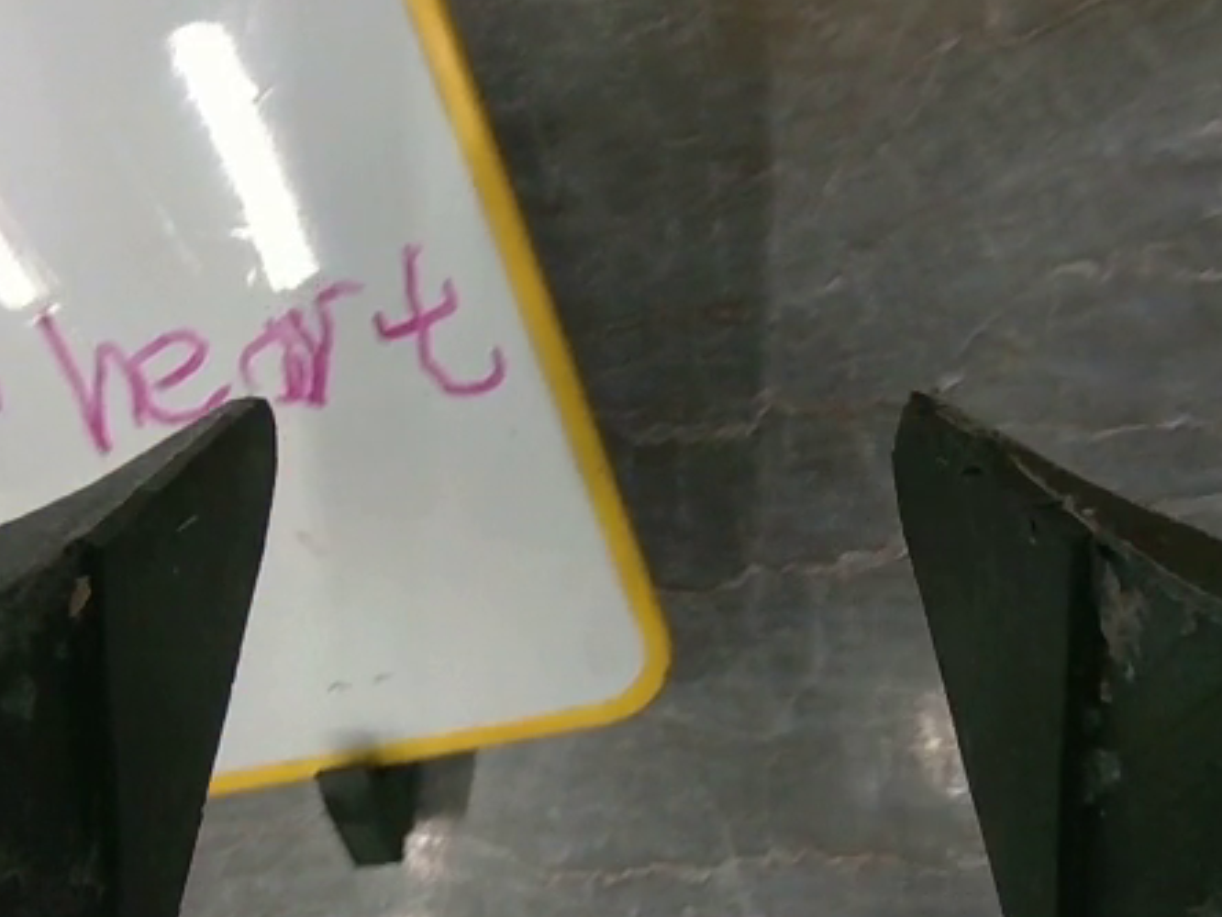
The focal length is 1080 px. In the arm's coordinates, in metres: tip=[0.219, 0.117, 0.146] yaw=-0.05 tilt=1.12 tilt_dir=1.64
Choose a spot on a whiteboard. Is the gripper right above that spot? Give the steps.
Whiteboard: at (105, 139)
Going straight down, the gripper lands at: (713, 483)
Gap right in the picture: about -0.097 m
Gap up in the picture: about 0.060 m
Picture right, in the arm's axes = (cos(yaw), sin(yaw)) = (cos(-0.05), sin(-0.05)) = (0.999, -0.050)
Picture up, in the arm's axes = (-sin(yaw), cos(yaw)) = (0.050, 0.999)
Move = gap right * picture right + gap up * picture up = -0.097 * (0.999, -0.050) + 0.060 * (0.050, 0.999) = (-0.094, 0.065) m
Goal = tip + move = (0.219, 0.117) + (-0.094, 0.065) = (0.125, 0.182) m
Distance to move = sqrt((-0.094)^2 + 0.065^2) = 0.114 m
Lined up (within 0.02 m)? 0.114 >= 0.02, so no
